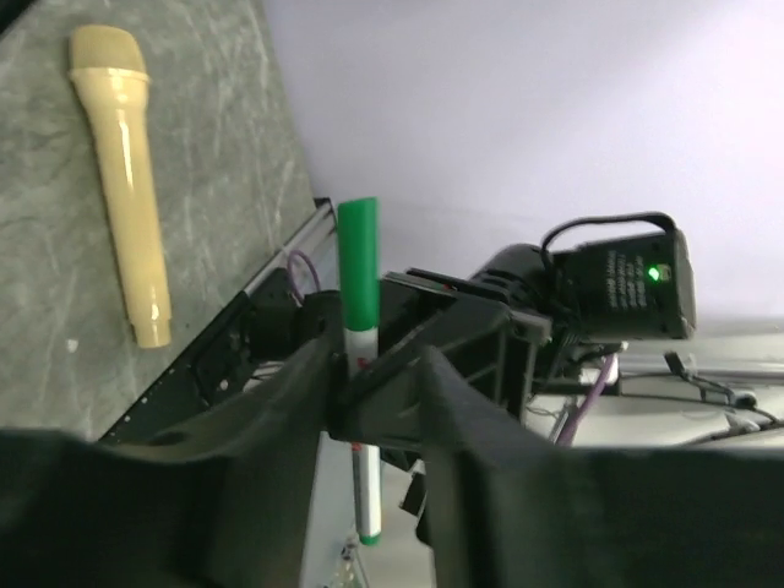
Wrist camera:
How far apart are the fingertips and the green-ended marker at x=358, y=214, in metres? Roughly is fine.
0.04 metres
